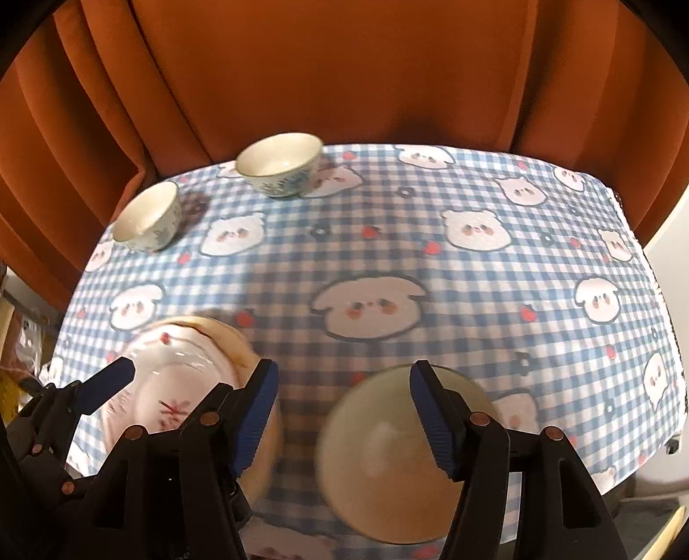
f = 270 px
Q1. Depth-wise, how much farther is the point at [267, 467] than the point at [381, 495]? Write numbers in words.
A1. Three centimetres

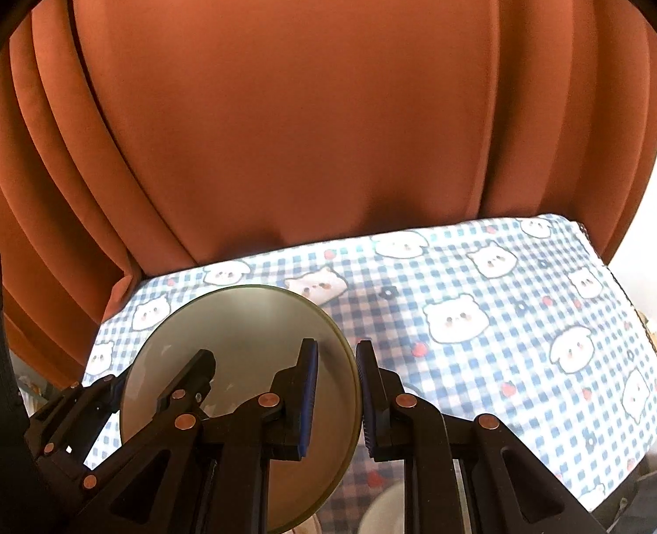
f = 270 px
Q2. Depth-wise, how much farther is the point at [235, 226] than the point at [254, 412]? Write numbers in words.
A2. Forty centimetres

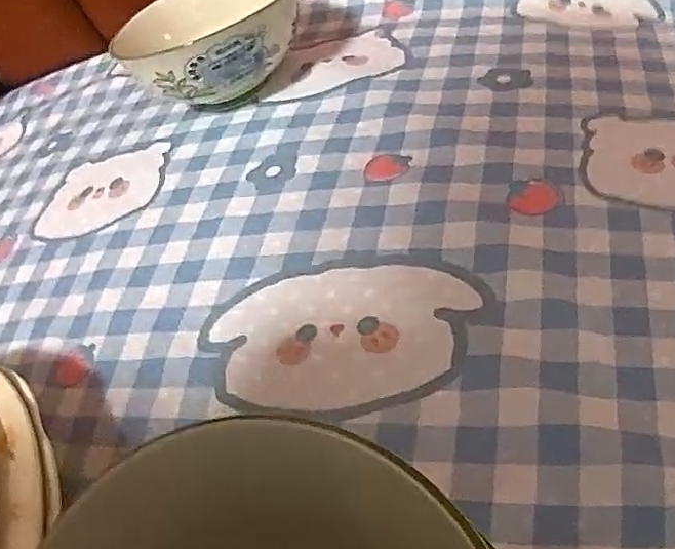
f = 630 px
Q3. Depth-wise, how much farther is the point at [103, 118] than the point at [28, 347]? Write numbers in words.
A3. Fourteen centimetres

